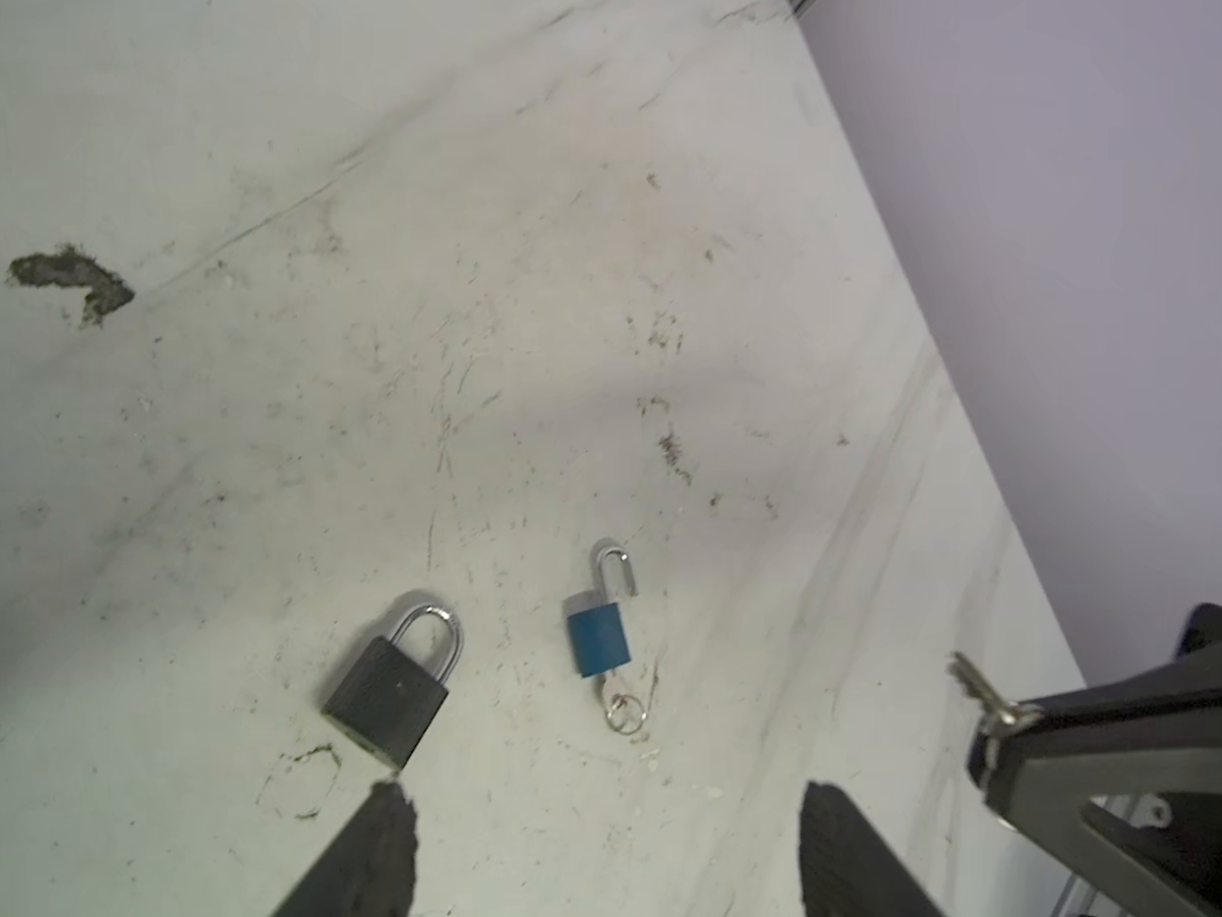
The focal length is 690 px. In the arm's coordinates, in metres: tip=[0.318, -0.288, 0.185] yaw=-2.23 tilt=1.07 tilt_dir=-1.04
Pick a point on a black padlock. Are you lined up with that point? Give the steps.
Black padlock: at (387, 701)
Spot straight below the gripper: (307, 833)
Gap right in the picture ≈ 0.015 m
Gap up in the picture ≈ 0.036 m
Picture right, in the arm's axes = (cos(yaw), sin(yaw)) = (cos(-2.23), sin(-2.23)) = (-0.612, -0.790)
Picture up, in the arm's axes = (-sin(yaw), cos(yaw)) = (0.790, -0.612)
Move = gap right · picture right + gap up · picture up = 0.015 · (-0.612, -0.790) + 0.036 · (0.790, -0.612) = (0.019, -0.034) m
Goal = tip + move = (0.318, -0.288) + (0.019, -0.034) = (0.337, -0.322) m
Length of the move = √(0.019² + (-0.034)²) = 0.039 m
Lined up (within 0.02 m)? 0.039 ≥ 0.02, so no
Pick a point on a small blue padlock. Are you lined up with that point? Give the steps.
Small blue padlock: at (597, 633)
Spot straight below the gripper: (307, 833)
Gap right in the picture ≈ 0.100 m
Gap up in the picture ≈ 0.067 m
Picture right, in the arm's axes = (cos(yaw), sin(yaw)) = (cos(-2.23), sin(-2.23)) = (-0.612, -0.790)
Picture up, in the arm's axes = (-sin(yaw), cos(yaw)) = (0.790, -0.612)
Move = gap right · picture right + gap up · picture up = 0.100 · (-0.612, -0.790) + 0.067 · (0.790, -0.612) = (-0.008, -0.120) m
Goal = tip + move = (0.318, -0.288) + (-0.008, -0.120) = (0.310, -0.408) m
Length of the move = √((-0.008)² + (-0.120)²) = 0.120 m
Lined up (within 0.02 m)? 0.120 ≥ 0.02, so no
